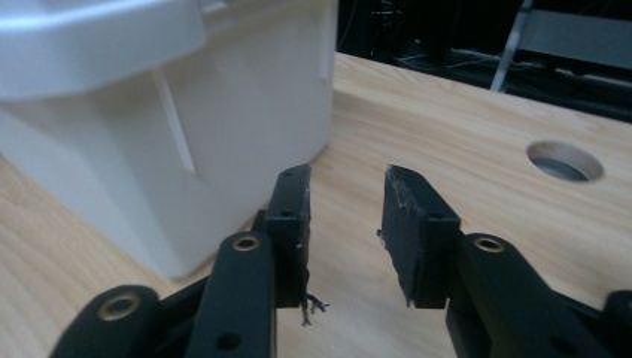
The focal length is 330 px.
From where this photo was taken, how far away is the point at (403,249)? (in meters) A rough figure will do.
It's 0.09 meters away.
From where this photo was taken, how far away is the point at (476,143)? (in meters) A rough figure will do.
It's 0.26 meters away.
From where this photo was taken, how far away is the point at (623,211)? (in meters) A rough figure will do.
It's 0.20 meters away.
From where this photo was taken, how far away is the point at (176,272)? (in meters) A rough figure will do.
It's 0.16 meters away.
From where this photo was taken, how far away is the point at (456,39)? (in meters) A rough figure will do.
It's 1.41 meters away.
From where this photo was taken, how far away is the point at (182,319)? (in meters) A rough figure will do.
It's 0.06 meters away.
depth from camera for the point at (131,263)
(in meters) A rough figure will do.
Around 0.18 meters.
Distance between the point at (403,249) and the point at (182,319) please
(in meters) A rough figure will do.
Roughly 0.06 meters.
